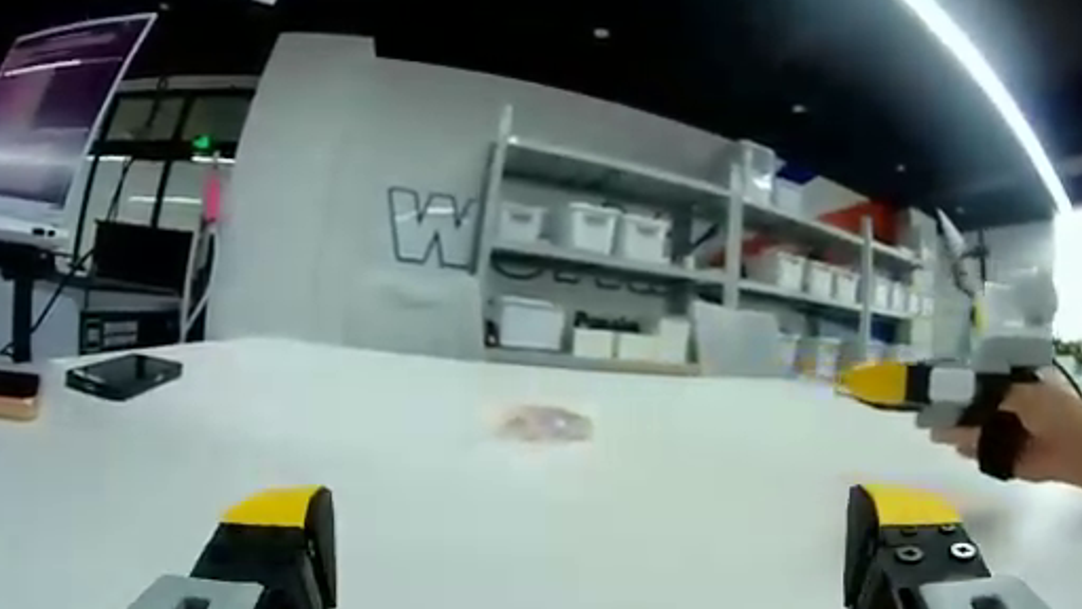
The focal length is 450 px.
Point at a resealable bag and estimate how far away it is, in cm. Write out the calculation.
Pixel: (544, 423)
Endpoints: (499, 425), (590, 425)
Size in pixels = 590 − 499 = 91 px
Actual size ≈ 10.1 cm
Distance = focal length × actual size ÷ size in pixels = 450 × 10.1 ÷ 91 = 49.9 cm
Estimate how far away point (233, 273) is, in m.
2.00
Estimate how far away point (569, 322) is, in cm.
293.9
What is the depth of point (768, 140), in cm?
340.3
